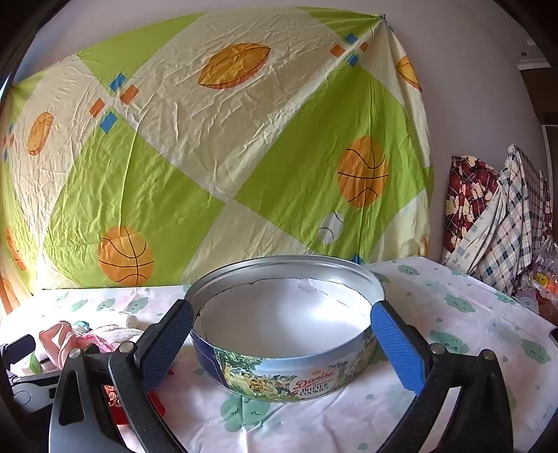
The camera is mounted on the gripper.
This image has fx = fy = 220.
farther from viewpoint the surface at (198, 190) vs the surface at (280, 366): the surface at (198, 190)
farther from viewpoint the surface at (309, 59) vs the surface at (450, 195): the surface at (450, 195)
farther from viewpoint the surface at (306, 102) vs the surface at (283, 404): the surface at (306, 102)
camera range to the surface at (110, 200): 13.0 inches
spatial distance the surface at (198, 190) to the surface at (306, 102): 11.0 inches
